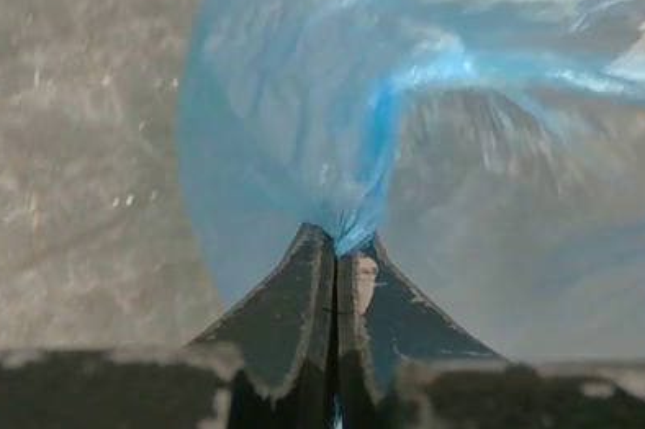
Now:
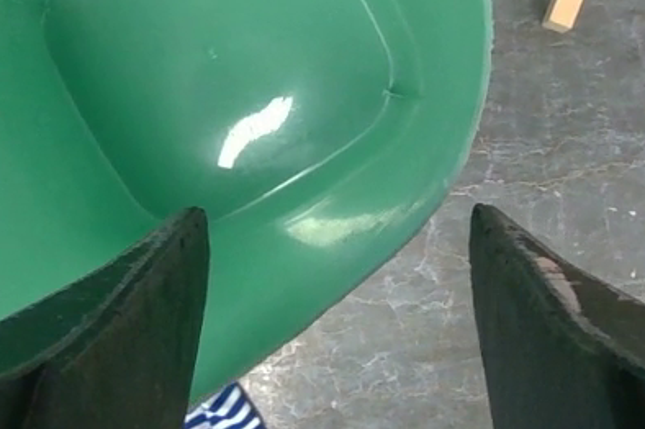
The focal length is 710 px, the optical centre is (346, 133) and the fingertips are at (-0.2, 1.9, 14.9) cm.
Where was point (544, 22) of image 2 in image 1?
out of view
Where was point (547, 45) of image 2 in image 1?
out of view
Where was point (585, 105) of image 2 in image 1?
[107, 4]
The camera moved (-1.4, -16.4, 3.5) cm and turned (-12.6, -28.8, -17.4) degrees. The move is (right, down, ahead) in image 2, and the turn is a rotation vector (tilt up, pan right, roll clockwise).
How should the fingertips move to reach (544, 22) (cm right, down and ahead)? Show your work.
In image 1: out of view, so can't triangulate
Estimated depth ≈ 36.6 cm
Right of the camera = (x - centre x) · depth / focal length = (544 - 346) · 36.6 / 710 = 10.2 cm
Down from the camera = (y - centre y) · depth / focal length = (22 - 133) · 36.6 / 710 = -5.7 cm
Offset = (right, down, depth) - fingertips = (10.2, -5.7, 36.6) - (-0.2, 1.9, 14.9) = (10.4, -7.6, 21.7) cm
If I closed now, would that point be between the fingertips? no
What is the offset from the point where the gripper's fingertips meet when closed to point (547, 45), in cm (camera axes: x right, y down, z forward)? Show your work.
In image 1: out of view, so can't triangulate
Estimated depth ≈ 37.5 cm
Right of the camera = (x - centre x) · depth / focal length = (547 - 346) · 37.5 / 710 = 10.6 cm
Down from the camera = (y - centre y) · depth / focal length = (45 - 133) · 37.5 / 710 = -4.6 cm
Offset = (right, down, depth) - fingertips = (10.6, -4.6, 37.5) - (-0.2, 1.9, 14.9) = (10.8, -6.5, 22.6) cm
If I closed now, would that point be between the fingertips? no
